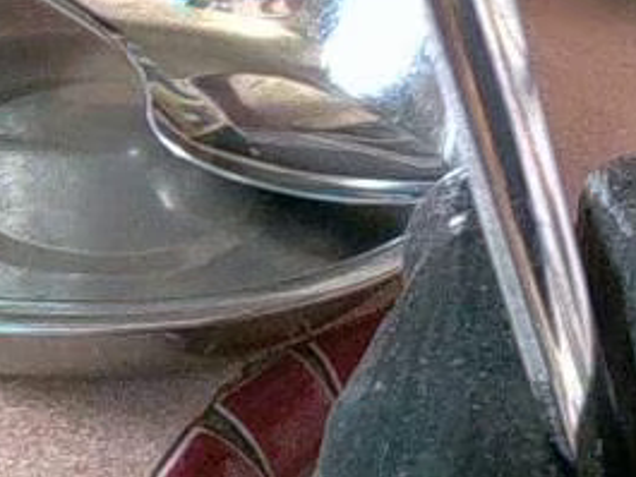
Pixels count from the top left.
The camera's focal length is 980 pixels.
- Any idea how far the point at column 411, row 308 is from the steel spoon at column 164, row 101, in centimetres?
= 14.8
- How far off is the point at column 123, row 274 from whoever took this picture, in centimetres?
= 18.3
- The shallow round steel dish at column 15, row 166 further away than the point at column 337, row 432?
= yes
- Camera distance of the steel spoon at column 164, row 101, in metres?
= 0.210
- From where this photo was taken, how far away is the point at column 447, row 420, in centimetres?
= 6.1
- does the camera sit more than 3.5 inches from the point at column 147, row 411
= yes
